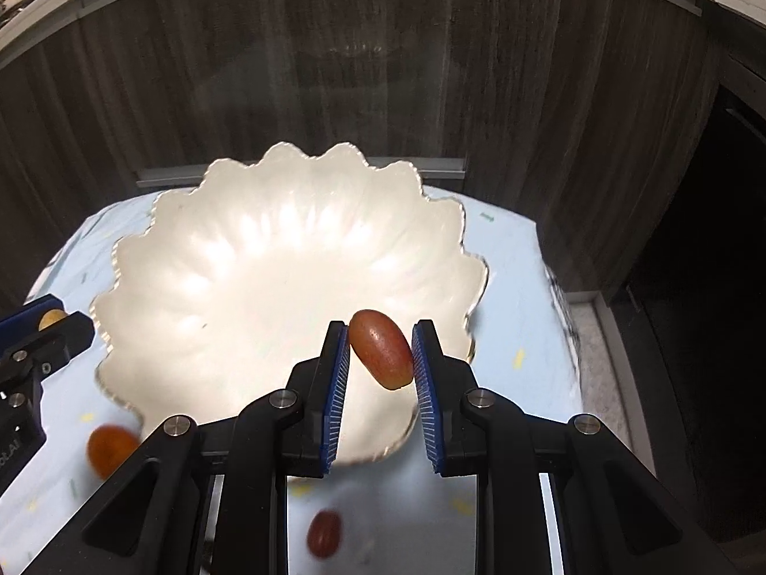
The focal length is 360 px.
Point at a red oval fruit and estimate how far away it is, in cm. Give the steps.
Position in the image: (379, 344)
Opposite edges: (362, 362), (402, 333)
Size in the image = sqrt((402 - 362)**2 + (362 - 333)**2) = 49 px
True size ~ 1.6 cm
Depth = focal length * true size / size in the image = 360 * 1.6 / 49 = 11.8 cm
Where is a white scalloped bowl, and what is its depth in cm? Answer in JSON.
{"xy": [231, 287], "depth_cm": 28.9}
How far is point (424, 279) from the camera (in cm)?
26.7
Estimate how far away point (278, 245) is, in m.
0.319
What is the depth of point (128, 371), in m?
0.183
